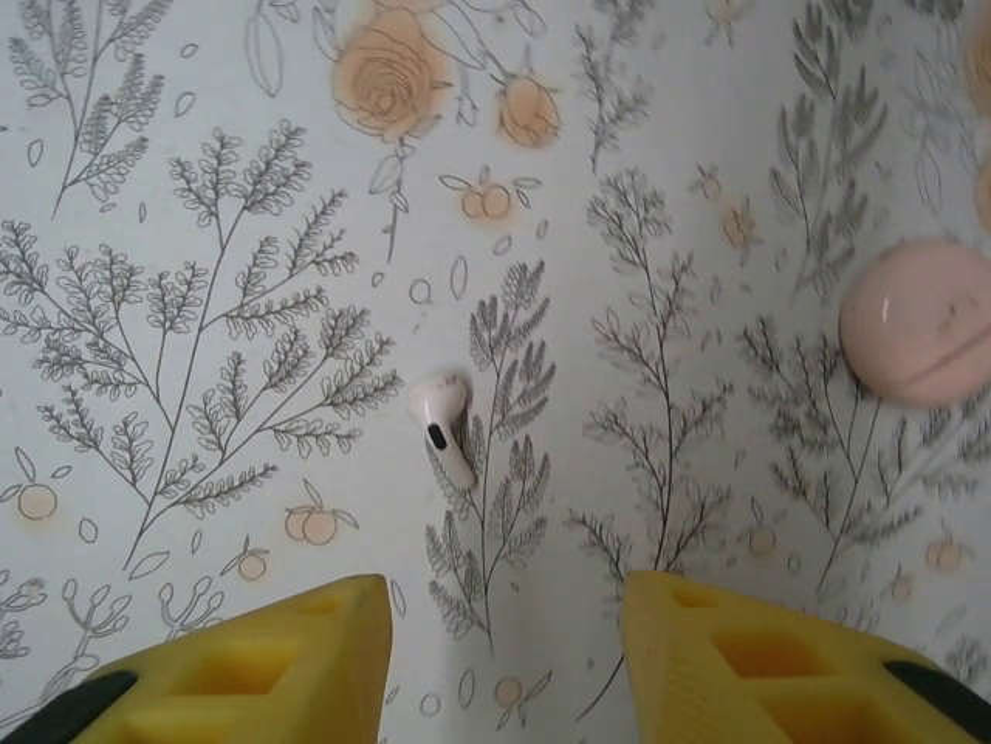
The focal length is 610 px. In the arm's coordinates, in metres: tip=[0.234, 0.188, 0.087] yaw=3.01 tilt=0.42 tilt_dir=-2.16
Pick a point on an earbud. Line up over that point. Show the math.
Earbud: at (438, 399)
Going straight down, the gripper lands at: (451, 485)
Offset right in the picture ≈ -0.003 m
Offset up in the picture ≈ 0.025 m
Picture right, in the arm's axes = (cos(yaw), sin(yaw)) = (cos(3.01), sin(3.01)) = (-0.991, 0.131)
Picture up, in the arm's axes = (-sin(yaw), cos(yaw)) = (-0.131, -0.991)
Move = offset right × picture right + offset up × picture up = -0.003 × (-0.991, 0.131) + 0.025 × (-0.131, -0.991) = (0.000, -0.025) m
New position = tip + move = (0.234, 0.188) + (0.000, -0.025) = (0.234, 0.163) m
Distance to move = √(0.000² + (-0.025)²) = 0.025 m
Lined up before moving (within 0.02 m)? 0.025 ≥ 0.02, so no
